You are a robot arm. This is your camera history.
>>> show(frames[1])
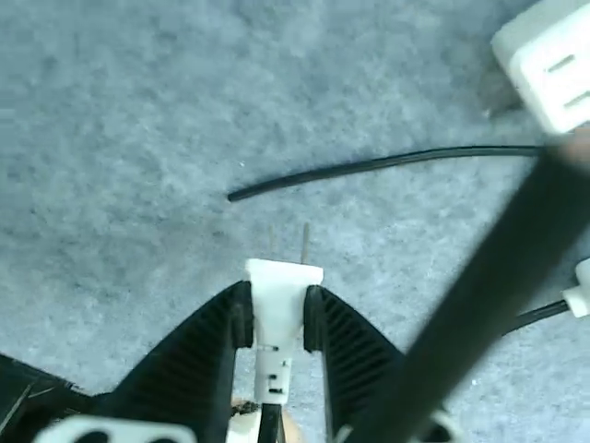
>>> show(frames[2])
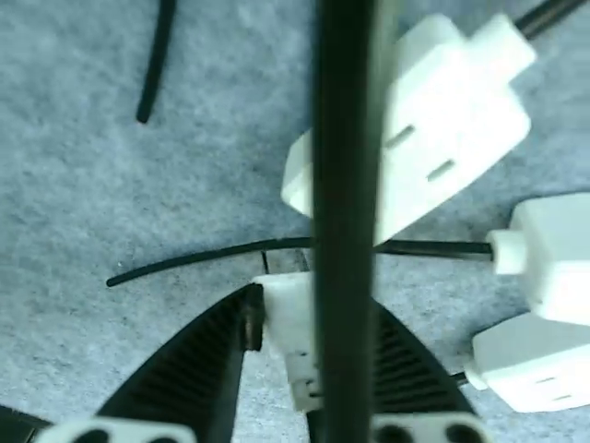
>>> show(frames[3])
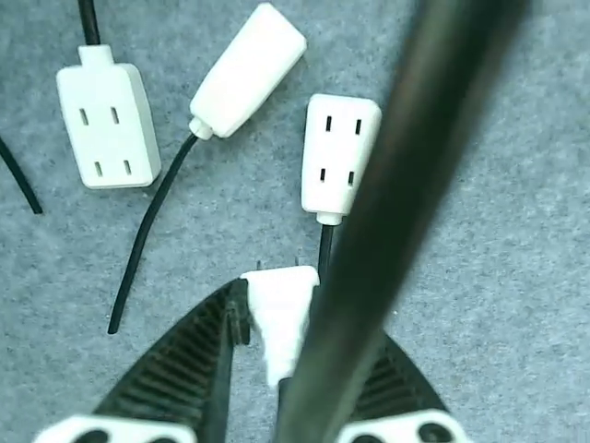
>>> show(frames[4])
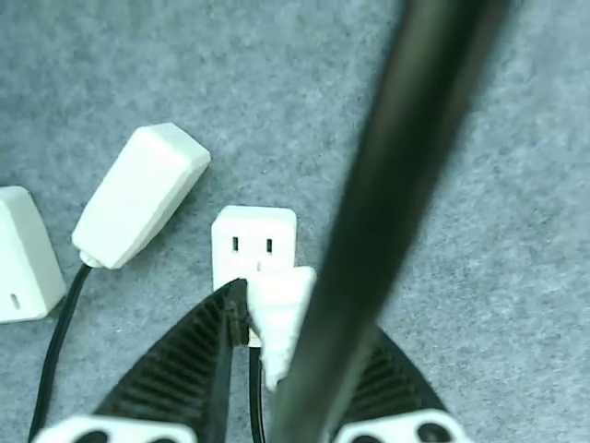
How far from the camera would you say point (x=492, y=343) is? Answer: 7.2in
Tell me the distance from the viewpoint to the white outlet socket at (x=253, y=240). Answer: 5.8in
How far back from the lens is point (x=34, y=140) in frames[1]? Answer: 5.7in
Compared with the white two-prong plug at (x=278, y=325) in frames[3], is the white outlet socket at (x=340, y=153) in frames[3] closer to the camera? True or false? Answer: False
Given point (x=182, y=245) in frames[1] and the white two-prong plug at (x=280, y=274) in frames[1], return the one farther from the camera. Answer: Point (x=182, y=245) in frames[1]
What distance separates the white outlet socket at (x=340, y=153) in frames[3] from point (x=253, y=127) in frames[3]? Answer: 1.7in
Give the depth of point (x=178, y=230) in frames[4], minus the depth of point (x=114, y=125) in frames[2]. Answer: 2.2in
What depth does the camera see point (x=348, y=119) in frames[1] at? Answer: 5.2in
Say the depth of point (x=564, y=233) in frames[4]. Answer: 6.6in
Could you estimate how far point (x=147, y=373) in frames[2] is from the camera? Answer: 3.4in
